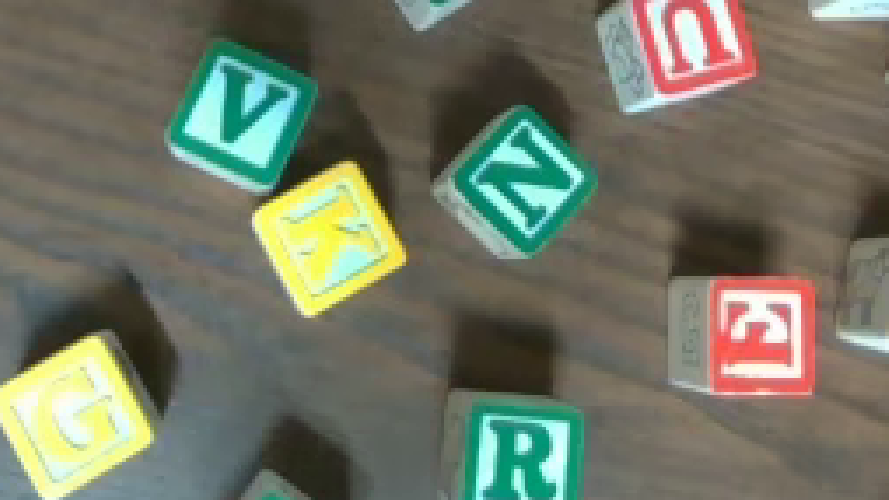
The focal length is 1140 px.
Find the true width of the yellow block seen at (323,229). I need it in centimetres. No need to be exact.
3
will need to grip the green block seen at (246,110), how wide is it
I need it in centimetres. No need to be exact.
3
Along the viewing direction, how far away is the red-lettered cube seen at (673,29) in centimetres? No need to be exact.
31
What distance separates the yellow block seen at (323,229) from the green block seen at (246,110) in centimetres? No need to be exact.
4
